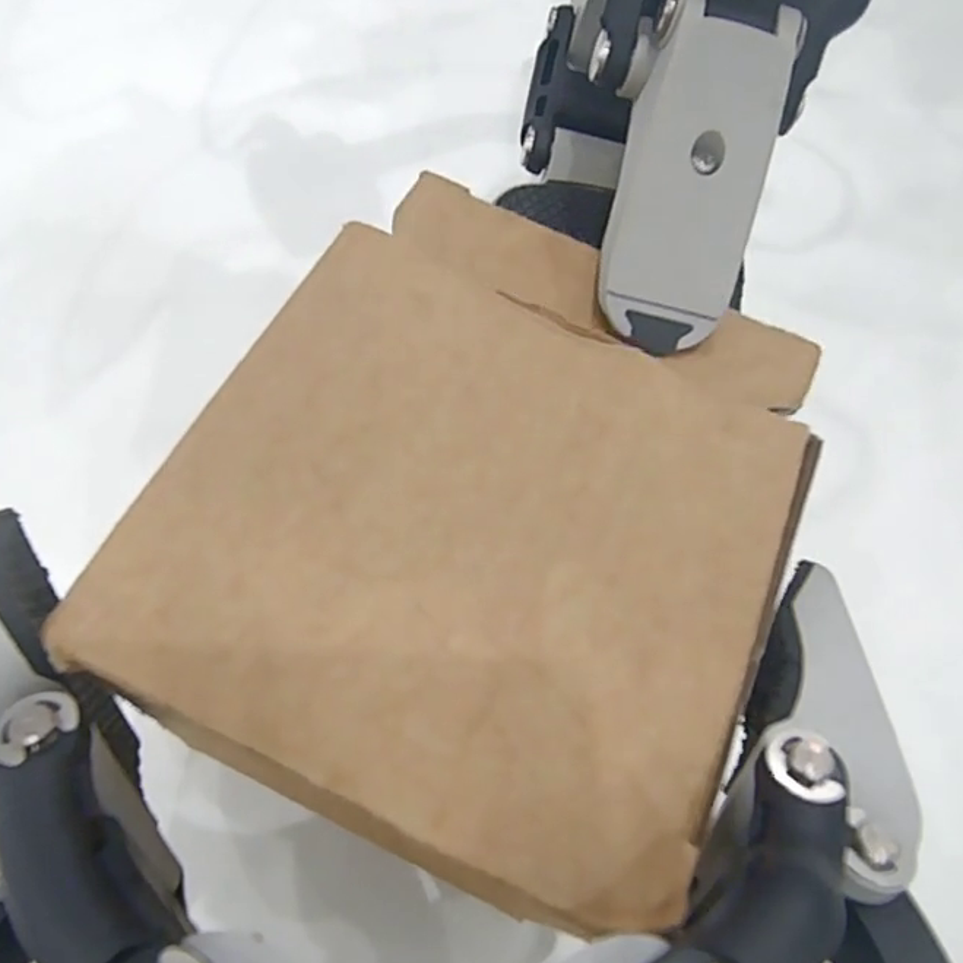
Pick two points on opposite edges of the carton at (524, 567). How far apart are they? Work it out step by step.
Physical span ≈ 8.0 cm
Edge pixels: (194, 420), (751, 669)
Apparent span = √((751 - 194)² + (669 - 420)²) = 610 px
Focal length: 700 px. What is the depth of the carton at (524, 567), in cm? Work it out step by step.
Distance from the camera = focal length × physical span / apparent span = 700 × 8.0 / 610 = 9.2 cm
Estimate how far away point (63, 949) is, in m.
0.06
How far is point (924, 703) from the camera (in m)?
0.17
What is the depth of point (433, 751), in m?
0.08
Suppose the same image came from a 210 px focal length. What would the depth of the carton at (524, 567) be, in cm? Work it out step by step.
Distance from the camera = focal length × physical span / apparent span = 210 × 8.0 / 610 = 2.8 cm
